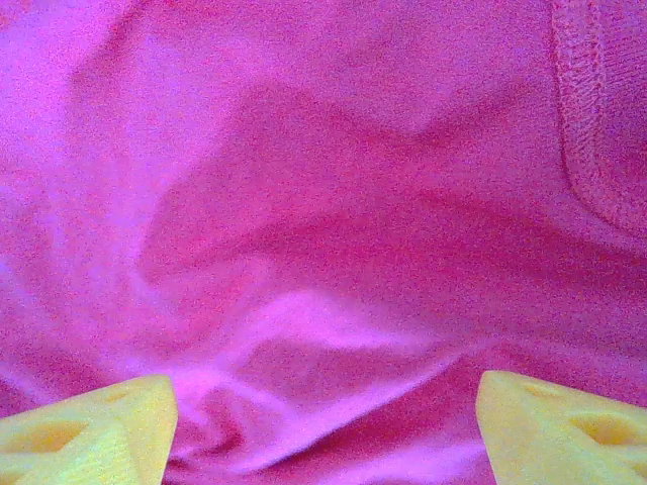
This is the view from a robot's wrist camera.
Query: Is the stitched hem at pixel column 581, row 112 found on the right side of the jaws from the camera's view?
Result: yes
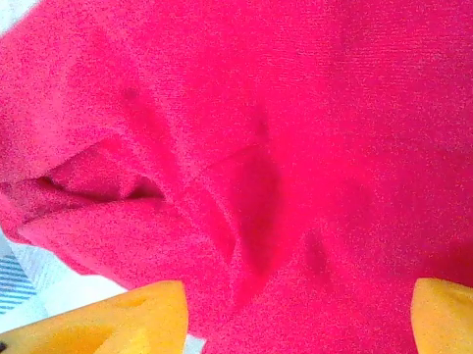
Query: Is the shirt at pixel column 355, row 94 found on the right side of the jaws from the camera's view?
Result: yes
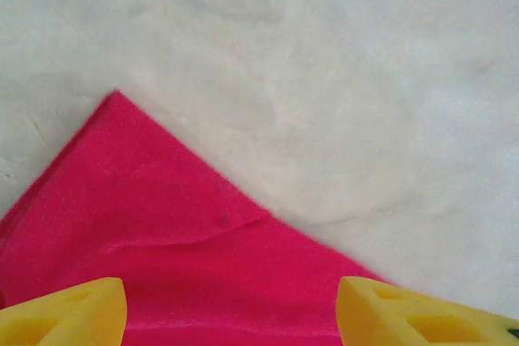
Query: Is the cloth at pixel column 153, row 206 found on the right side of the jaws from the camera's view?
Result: no
